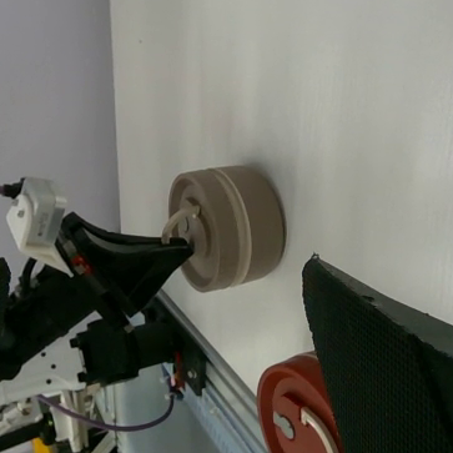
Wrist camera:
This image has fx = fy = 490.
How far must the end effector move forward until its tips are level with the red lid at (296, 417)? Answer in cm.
2.6 cm
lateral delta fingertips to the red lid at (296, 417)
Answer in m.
right 0.101 m
